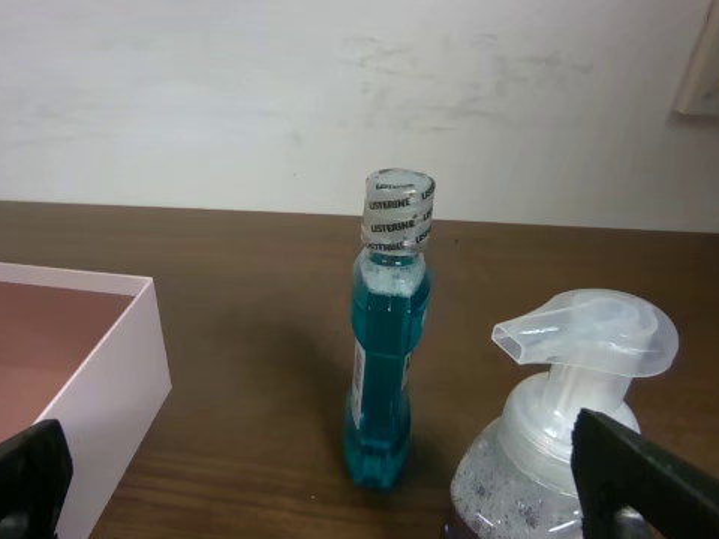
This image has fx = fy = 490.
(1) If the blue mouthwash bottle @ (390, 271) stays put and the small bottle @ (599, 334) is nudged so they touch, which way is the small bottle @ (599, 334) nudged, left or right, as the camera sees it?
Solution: left
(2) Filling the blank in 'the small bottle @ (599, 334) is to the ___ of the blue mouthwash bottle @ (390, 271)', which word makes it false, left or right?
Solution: left
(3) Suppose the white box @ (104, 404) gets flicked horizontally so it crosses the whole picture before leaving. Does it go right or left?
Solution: right
